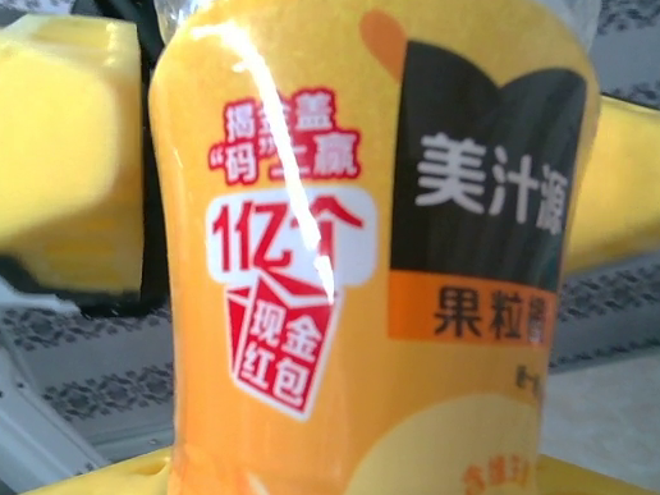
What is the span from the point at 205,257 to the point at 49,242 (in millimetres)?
30

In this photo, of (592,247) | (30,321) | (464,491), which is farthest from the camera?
(30,321)

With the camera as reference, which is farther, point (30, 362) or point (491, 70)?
point (30, 362)

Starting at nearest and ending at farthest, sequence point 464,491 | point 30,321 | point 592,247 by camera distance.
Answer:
point 464,491 → point 592,247 → point 30,321

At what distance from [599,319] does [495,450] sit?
2.695 ft

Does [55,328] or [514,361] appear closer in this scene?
[514,361]

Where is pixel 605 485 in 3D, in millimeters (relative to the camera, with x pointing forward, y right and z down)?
(70, 40, 34)

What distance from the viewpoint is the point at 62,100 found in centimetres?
6.8

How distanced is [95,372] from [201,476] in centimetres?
74.9

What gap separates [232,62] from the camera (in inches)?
2.45

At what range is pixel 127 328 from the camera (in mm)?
696

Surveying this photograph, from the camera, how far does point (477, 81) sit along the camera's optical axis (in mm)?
60

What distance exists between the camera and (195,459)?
62 mm

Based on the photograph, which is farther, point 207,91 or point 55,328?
point 55,328

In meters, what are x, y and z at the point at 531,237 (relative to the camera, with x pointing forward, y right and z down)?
(0.064, 0.026, -0.001)

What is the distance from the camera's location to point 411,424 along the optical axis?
5.6cm

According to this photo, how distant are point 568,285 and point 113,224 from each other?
0.778m

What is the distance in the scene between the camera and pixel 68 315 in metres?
0.682

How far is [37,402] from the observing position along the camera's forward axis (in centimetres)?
39.8

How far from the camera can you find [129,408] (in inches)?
29.36

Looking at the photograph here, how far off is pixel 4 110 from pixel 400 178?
0.057m

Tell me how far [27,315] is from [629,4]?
2.815ft

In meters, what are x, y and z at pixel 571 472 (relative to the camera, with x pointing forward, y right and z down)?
(0.074, 0.037, 0.034)
